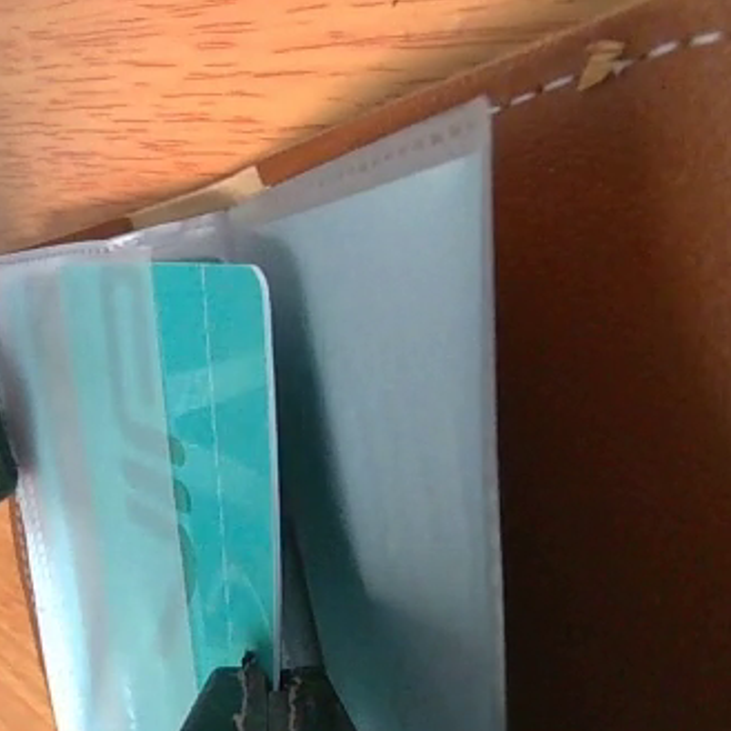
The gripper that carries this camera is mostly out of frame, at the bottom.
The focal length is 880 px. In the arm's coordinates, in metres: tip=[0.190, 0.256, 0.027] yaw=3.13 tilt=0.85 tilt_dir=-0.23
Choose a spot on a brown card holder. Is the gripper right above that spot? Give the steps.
Brown card holder: at (721, 676)
Where the gripper would land: (342, 671)
Gap right in the picture ≈ 0.038 m
Gap up in the picture ≈ 0.014 m
Picture right, in the arm's axes = (cos(yaw), sin(yaw)) = (cos(3.13), sin(3.13)) = (-1.000, 0.012)
Picture up, in the arm's axes = (-sin(yaw), cos(yaw)) = (-0.012, -1.000)
Move = gap right * picture right + gap up * picture up = 0.038 * (-1.000, 0.012) + 0.014 * (-0.012, -1.000) = (-0.038, -0.014) m
Goal = tip + move = (0.190, 0.256) + (-0.038, -0.014) = (0.152, 0.242) m
Distance to move = sqrt((-0.038)^2 + (-0.014)^2) = 0.040 m
Lined up (within 0.02 m)? 0.040 >= 0.02, so no
